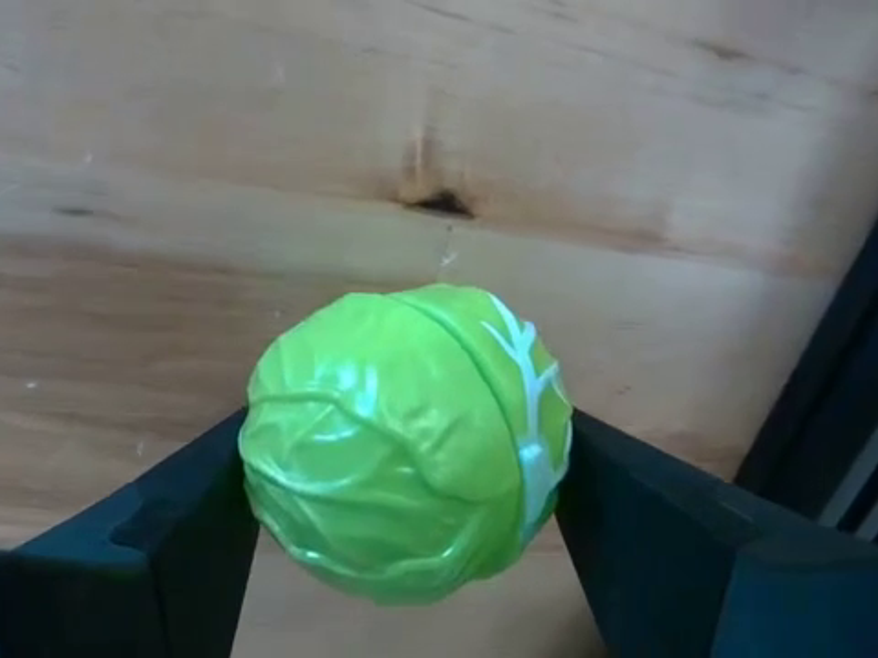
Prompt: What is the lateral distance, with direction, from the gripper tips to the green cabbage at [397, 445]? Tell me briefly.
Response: From here, 0.2 in left.

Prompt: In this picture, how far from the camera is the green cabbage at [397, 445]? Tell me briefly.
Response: Its depth is about 3.0 in.

